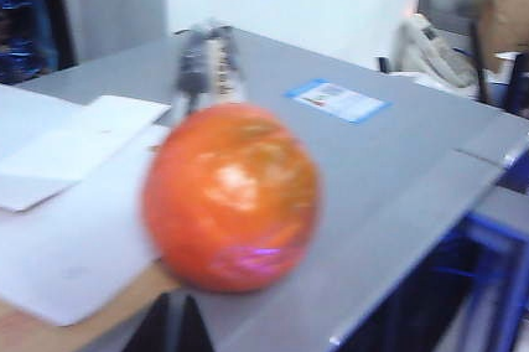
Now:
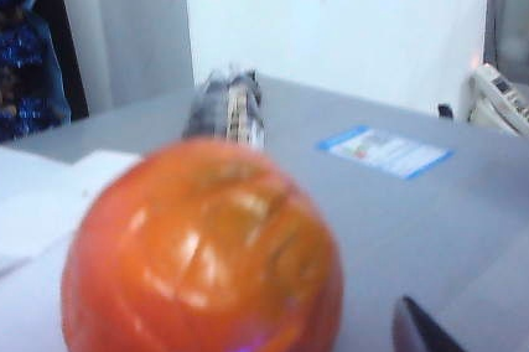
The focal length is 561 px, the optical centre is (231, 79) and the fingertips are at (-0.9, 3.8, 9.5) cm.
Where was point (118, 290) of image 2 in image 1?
[191, 200]
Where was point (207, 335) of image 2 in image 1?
[249, 225]
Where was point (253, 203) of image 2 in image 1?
[272, 149]
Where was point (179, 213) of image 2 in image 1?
[227, 155]
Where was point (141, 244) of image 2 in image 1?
[204, 174]
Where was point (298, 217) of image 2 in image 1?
[301, 158]
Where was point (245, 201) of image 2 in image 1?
[268, 148]
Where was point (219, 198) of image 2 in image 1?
[251, 146]
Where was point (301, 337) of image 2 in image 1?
[302, 228]
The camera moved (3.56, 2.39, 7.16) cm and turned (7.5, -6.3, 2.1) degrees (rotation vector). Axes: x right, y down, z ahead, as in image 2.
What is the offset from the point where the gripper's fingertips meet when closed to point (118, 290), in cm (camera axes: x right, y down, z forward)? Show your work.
Match in image 1: (191, 200)
Lens distortion: small
Without the rotation = (191, 200) rotated by (-7.5, 6.3, -2.1) degrees = (259, 280)
Shift in x = 259 − 118 = 141 px
Pixels from centre = 259 − 231 = 28 px
Depth = (focal length × move right − pixels from centre × move ahead) / shift = (561 × 3.56 − 28 × 7.16) / 141 = (1997.16 − 200.48) / 141 = 1796.68 / 141 = 12.7 cm
Right of the camera = (x − centre x) × depth / focal length = (118 − 231) × 12.7 / 561 = -2.6 cm
Down from the camera = (y − centre y) × depth / focal length = (290 − 79) × 12.7 / 561 = 4.8 cm
From the fingertips = (right, down, depth) − fingertips = (-2.6, 4.8, 12.7) − (-0.9, 3.8, 9.5) = (-1.7, 1.0, 3.2) cm
Is that point where the fingertips would close? no
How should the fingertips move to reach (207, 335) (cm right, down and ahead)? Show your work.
Match in image 1: (249, 225)
Lens distortion: small
Without the rotation = (249, 225) rotated by (-7.5, 6.3, -2.1) degrees = (321, 307)
Shift in x = 321 − 207 = 114 px
Pixels from centre = 321 − 231 = 90 px
Depth = (focal length × move right − pixels from centre × move ahead) / shift = (561 × 3.56 − 90 × 7.16) / 114 = (1997.16 − 644.4) / 114 = 1352.76 / 114 = 11.9 cm
Right of the camera = (x − centre x) × depth / focal length = (207 − 231) × 11.9 / 561 = -0.5 cm
Down from the camera = (y − centre y) × depth / focal length = (335 − 79) × 11.9 / 561 = 5.4 cm
From the fingertips = (right, down, depth) − fingertips = (-0.5, 5.4, 11.9) − (-0.9, 3.8, 9.5) = (0.4, 1.6, 2.4) cm
Is that point where the fingertips would close? no
